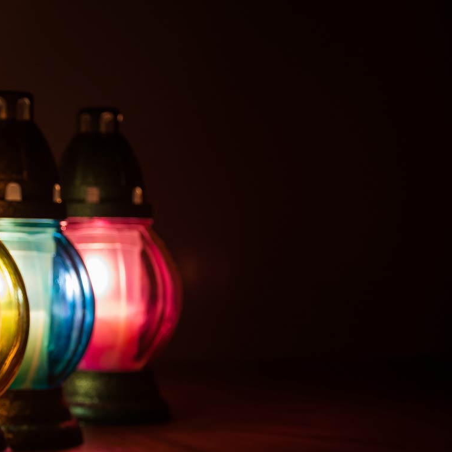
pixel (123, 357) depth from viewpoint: 1080mm
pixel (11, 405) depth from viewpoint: 984mm
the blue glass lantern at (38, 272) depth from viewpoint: 978mm
